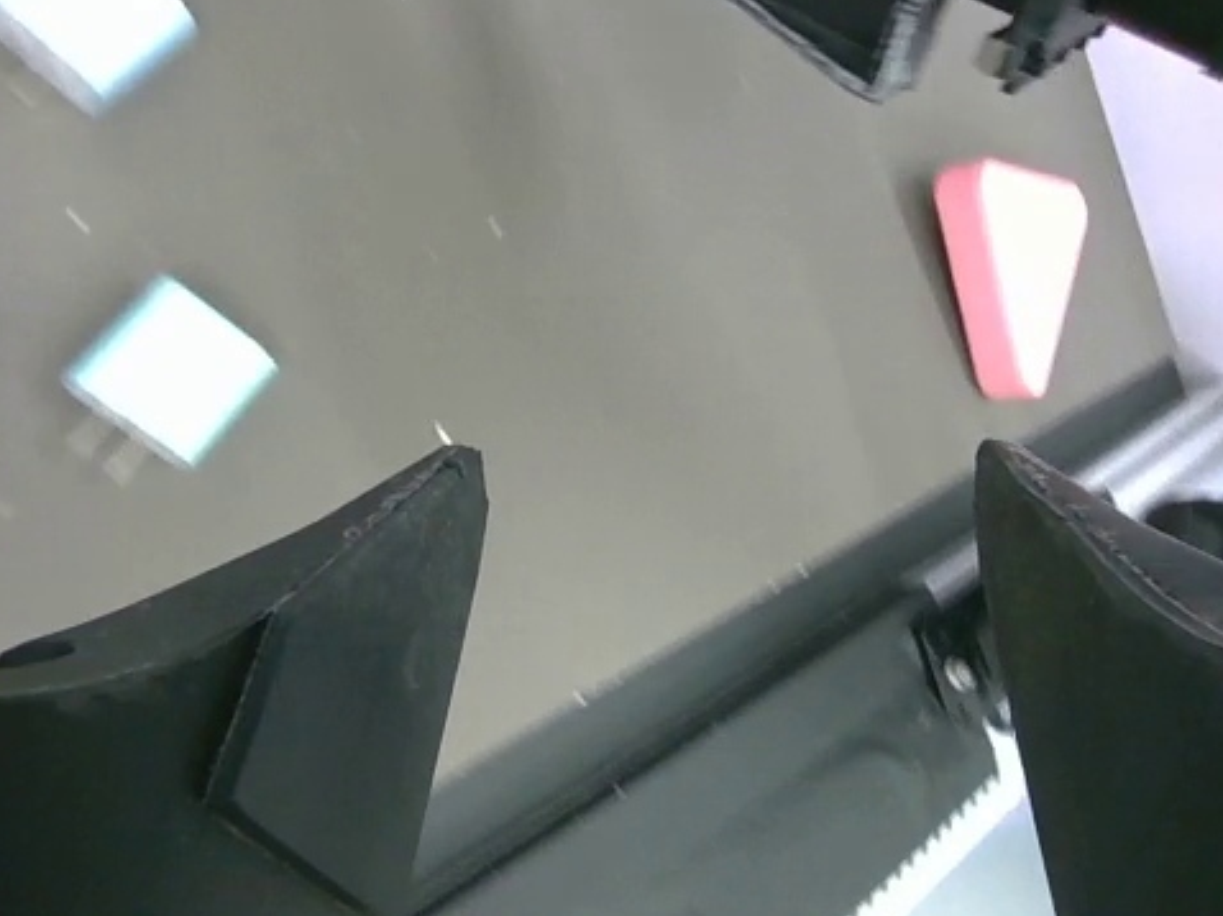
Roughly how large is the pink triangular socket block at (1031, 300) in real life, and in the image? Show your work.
True size ~ 13.2 cm
Opposite edges: (1001, 161), (1048, 379)
Apparent size = sqrt((1048 - 1001)**2 + (379 - 161)**2) = 223 px
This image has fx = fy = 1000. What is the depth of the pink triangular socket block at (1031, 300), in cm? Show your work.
Distance from the camera = focal length * true size / apparent size = 1000 * 13.2 / 223 = 59.2 cm
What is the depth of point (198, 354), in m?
0.315
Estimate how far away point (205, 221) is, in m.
0.348
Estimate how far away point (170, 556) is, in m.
0.324
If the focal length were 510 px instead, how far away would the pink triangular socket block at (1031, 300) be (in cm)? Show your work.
Distance from the camera = focal length * true size / apparent size = 510 * 13.2 / 223 = 30.2 cm
